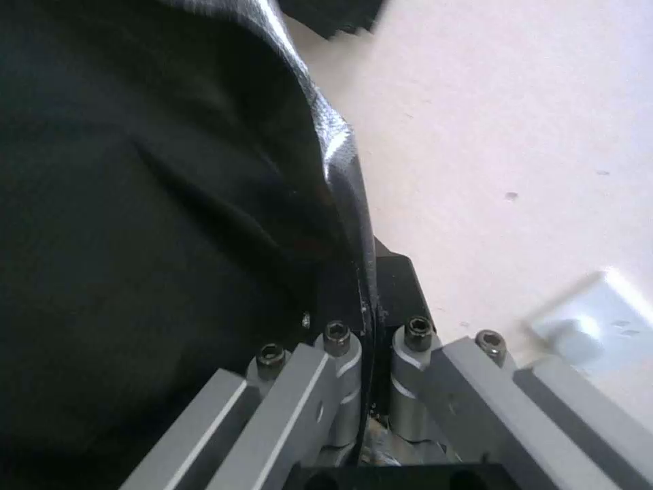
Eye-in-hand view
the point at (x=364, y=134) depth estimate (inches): 13.6
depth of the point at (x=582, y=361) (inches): 15.3
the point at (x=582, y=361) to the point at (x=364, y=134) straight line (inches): 13.0
